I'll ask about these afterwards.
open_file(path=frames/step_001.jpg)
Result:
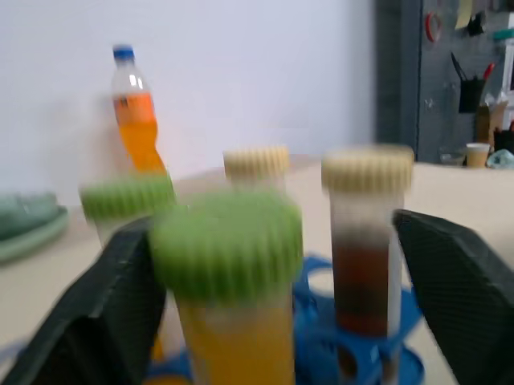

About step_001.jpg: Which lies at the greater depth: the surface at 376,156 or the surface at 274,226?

The surface at 376,156.

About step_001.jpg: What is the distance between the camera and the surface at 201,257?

6.6 cm.

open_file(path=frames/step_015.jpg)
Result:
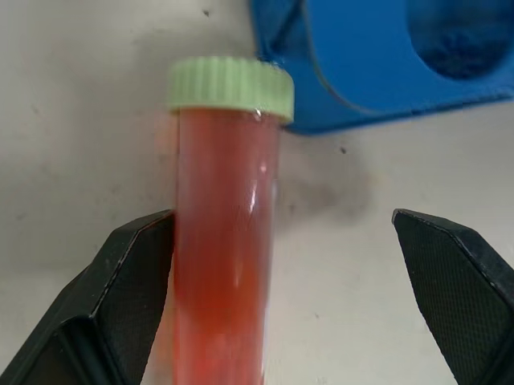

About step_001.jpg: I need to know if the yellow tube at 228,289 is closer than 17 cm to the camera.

Yep.

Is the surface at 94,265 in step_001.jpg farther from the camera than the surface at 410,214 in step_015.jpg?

Nope.

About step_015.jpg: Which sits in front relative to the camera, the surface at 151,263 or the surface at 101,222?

The surface at 151,263.

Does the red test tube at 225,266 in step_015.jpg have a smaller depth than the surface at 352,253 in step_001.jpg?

Yep.

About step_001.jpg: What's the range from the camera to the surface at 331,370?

13.2 cm.

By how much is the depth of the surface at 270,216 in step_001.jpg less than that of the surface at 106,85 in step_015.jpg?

2.3 cm.

